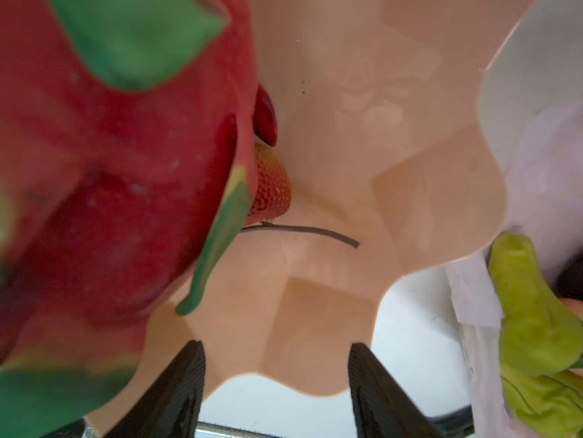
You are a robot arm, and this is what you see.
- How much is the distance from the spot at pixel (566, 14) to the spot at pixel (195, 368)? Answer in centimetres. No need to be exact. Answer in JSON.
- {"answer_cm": 27}
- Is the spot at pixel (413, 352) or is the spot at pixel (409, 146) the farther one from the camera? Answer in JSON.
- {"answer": "spot at pixel (413, 352)"}
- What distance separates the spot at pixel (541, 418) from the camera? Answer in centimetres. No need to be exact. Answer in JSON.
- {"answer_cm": 22}
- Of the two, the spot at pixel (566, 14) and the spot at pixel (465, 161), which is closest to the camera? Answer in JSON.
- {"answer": "spot at pixel (465, 161)"}
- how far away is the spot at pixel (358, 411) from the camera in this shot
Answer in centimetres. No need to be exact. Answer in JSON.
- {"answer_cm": 9}
